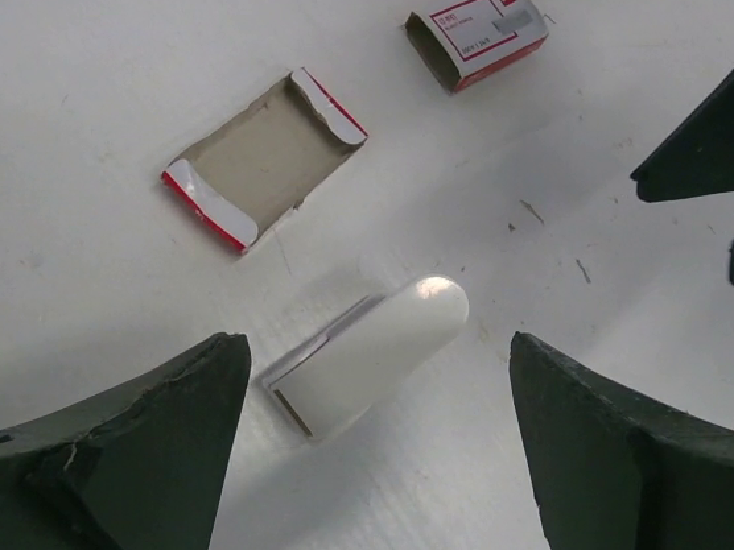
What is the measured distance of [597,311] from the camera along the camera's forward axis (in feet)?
0.788

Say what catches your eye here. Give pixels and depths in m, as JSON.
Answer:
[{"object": "sleeve", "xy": [477, 34], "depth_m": 0.241}, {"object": "inner tray", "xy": [266, 160], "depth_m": 0.197}]

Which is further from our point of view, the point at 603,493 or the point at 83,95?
the point at 83,95

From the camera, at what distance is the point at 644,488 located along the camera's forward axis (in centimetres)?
7.2

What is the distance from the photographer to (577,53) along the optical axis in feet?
0.937

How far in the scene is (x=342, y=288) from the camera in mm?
196

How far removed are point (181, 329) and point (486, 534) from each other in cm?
13.4

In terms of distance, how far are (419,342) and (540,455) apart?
1.89 inches

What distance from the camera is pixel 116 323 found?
0.164m

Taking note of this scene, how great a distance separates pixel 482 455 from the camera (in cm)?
19.9

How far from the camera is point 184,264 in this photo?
177 mm

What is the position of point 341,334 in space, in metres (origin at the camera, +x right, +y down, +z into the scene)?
(-0.008, 0.018, 0.157)

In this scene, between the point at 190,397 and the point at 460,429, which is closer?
the point at 190,397

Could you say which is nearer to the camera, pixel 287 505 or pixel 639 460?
pixel 639 460

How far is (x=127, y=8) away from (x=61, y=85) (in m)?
0.041

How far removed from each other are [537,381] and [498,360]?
0.091 meters

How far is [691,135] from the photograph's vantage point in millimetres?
179

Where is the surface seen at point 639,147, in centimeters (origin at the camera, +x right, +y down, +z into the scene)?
(15.1, -7.1, 28.4)
